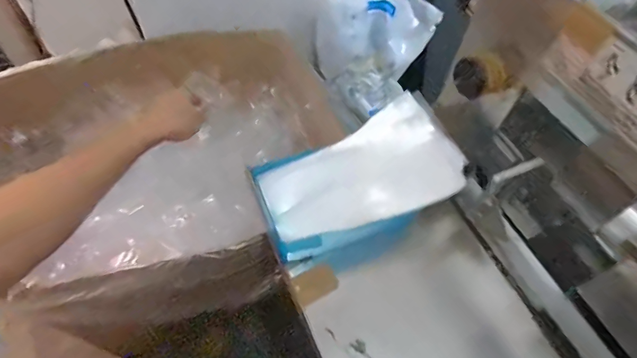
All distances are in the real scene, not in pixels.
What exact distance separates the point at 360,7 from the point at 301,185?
0.945 meters

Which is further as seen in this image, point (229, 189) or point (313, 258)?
point (229, 189)

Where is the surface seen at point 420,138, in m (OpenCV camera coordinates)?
(0.134, -0.053, 0.514)

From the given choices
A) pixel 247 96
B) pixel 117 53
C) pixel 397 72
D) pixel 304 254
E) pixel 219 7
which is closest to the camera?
pixel 304 254

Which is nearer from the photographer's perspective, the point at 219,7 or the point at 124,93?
the point at 124,93

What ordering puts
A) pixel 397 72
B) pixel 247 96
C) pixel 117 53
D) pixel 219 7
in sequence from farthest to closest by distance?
pixel 397 72
pixel 219 7
pixel 247 96
pixel 117 53

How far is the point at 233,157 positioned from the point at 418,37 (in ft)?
3.236

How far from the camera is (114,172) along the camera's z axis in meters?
0.476

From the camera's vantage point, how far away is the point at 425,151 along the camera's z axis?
51.3cm

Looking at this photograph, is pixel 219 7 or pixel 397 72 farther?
pixel 397 72

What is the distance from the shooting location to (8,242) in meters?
0.399

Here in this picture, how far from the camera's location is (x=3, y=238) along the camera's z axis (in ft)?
1.298

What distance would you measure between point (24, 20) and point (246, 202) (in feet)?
3.139

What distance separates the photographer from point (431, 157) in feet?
1.680

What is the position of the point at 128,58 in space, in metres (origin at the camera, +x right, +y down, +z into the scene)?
(-0.404, -0.256, 0.831)

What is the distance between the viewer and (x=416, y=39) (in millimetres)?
1503

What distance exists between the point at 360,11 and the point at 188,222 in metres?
0.877

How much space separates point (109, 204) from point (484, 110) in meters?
0.710

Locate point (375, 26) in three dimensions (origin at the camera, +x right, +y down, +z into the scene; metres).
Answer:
(0.196, -0.523, 1.343)

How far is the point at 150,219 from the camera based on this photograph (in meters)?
0.811

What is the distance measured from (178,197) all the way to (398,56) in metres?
1.003

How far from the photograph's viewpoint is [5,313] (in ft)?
1.692

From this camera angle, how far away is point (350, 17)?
49.69 inches
